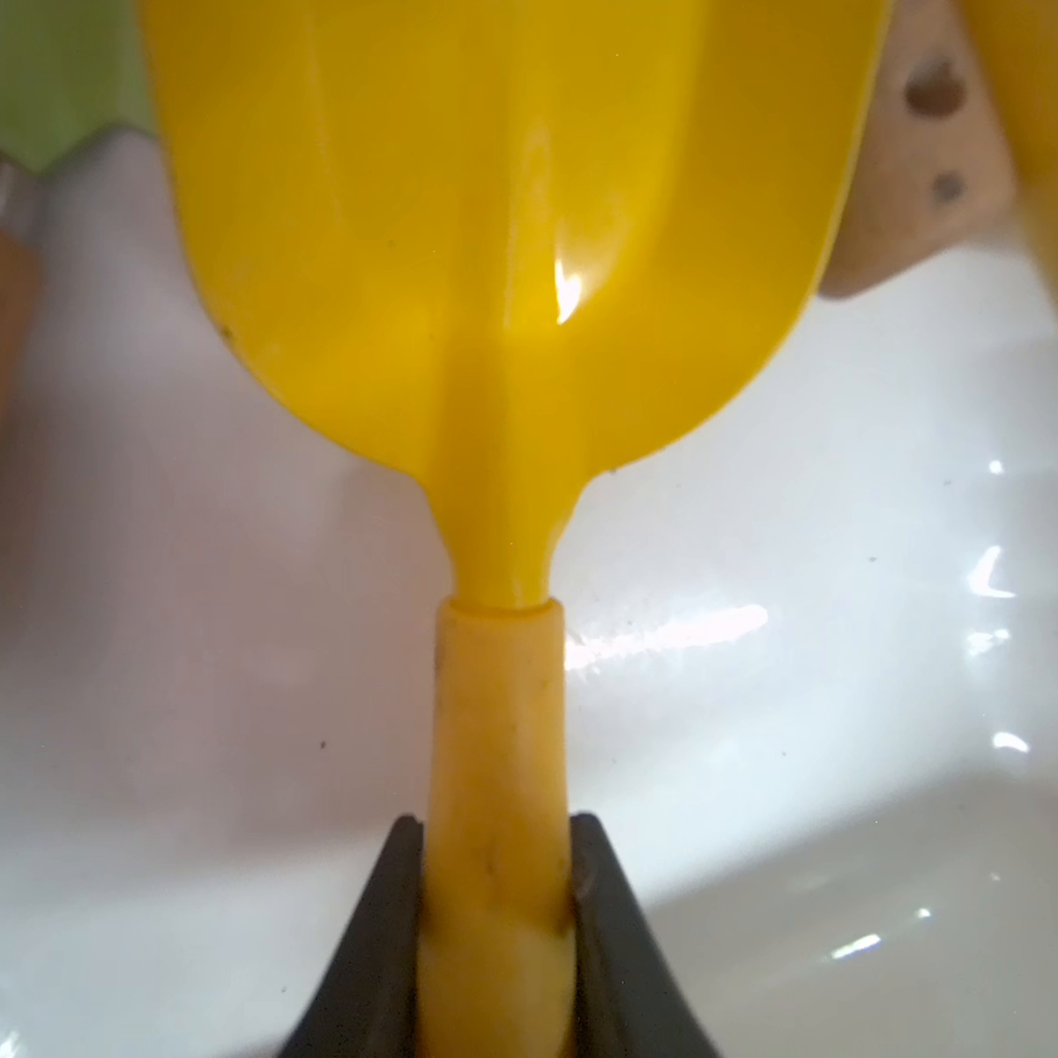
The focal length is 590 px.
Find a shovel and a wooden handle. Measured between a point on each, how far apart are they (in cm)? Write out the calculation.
Shovel: pixel (569, 258), depth ≈ 7.5 cm
Wooden handle: pixel (935, 167), depth ≈ 6.4 cm
Gap across the image ≈ 3.8 cm
Depth gap = 7.5 - 6.4 = 1.1 cm
Straight-line distance = sqrt(gap across the image^2 + depth gap^2) = sqrt(3.8^2 + 1.1^2) = 4.0 cm
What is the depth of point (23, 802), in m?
0.099
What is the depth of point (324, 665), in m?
0.100
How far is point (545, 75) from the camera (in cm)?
6.6
